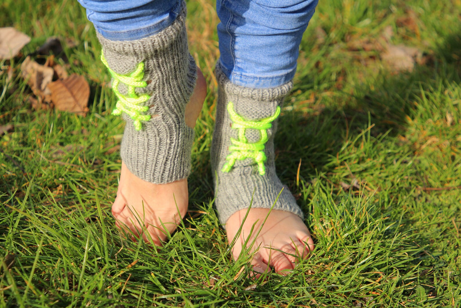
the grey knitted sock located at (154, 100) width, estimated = 9 cm
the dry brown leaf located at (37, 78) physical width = 5 cm
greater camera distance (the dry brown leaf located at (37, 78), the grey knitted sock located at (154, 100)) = The dry brown leaf
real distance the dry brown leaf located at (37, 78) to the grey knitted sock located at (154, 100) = 35 cm
